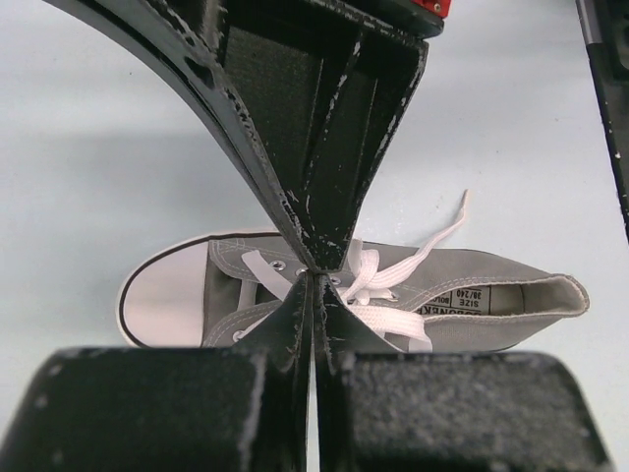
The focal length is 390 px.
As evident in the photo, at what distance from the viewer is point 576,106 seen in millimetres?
300

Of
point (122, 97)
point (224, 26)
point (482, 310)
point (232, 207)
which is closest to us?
point (224, 26)

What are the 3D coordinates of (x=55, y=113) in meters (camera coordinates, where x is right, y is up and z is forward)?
(-0.202, 0.097, 0.293)

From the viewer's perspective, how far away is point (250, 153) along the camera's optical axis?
11.1cm

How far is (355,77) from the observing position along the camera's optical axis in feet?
0.400

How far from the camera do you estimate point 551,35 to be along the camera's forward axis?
1.035 feet

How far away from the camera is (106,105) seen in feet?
0.967

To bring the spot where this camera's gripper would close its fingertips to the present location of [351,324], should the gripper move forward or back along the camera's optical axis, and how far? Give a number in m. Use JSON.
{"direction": "back", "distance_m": 0.053}

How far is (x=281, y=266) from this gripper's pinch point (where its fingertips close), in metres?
0.070

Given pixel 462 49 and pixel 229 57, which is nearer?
pixel 229 57

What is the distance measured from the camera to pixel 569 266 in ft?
0.885

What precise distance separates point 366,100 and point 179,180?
0.636ft

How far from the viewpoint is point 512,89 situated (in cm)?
30.3

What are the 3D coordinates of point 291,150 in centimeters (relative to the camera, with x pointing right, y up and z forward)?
(-0.8, 2.7, 11.9)

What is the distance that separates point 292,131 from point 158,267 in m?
0.148

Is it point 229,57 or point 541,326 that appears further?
point 541,326

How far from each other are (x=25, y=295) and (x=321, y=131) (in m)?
0.256

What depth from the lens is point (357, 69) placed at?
12.1 centimetres

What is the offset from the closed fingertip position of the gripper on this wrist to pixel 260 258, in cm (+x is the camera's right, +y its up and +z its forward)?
(-2.9, 0.7, 5.8)

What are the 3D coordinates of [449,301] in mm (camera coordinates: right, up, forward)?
(85, -40, 246)

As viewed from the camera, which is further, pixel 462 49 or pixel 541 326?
pixel 462 49

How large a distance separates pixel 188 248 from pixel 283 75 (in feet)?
0.497

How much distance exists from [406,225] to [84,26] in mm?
306

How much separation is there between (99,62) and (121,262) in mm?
166

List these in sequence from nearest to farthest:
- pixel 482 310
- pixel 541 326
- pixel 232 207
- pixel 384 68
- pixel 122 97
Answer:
pixel 384 68 → pixel 541 326 → pixel 482 310 → pixel 232 207 → pixel 122 97

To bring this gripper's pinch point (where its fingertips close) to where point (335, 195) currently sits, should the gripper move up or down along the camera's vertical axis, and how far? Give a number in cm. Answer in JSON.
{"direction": "up", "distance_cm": 3.3}

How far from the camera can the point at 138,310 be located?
217 millimetres
